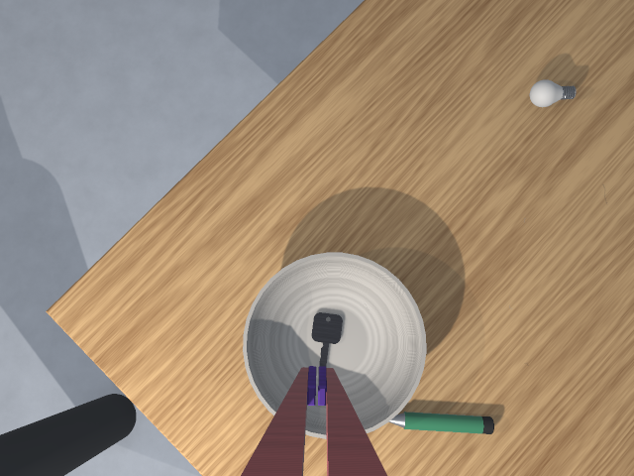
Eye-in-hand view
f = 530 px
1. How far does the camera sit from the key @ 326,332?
18.0 inches.
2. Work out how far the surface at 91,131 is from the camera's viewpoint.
44.4 inches.
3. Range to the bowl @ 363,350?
18.0 inches.
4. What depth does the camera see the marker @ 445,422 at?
17.3 inches.
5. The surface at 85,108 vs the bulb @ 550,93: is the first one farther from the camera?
Yes.
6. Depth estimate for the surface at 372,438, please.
17.8 inches.
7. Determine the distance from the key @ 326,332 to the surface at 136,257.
7.1 inches.
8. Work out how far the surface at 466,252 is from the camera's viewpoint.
18.7 inches.
